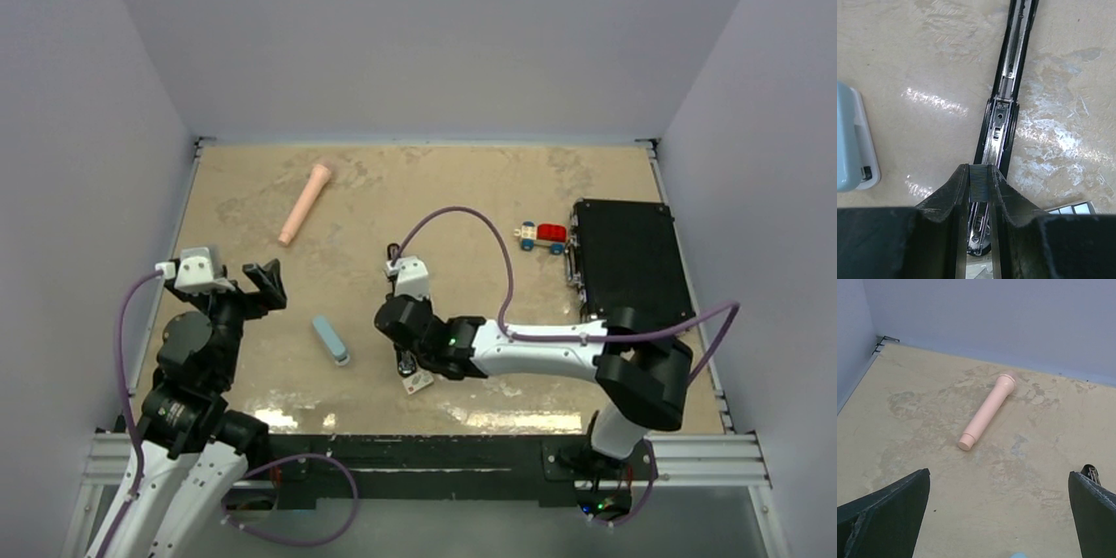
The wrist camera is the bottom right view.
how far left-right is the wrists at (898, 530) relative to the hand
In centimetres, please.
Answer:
Left: 4.1 centimetres.
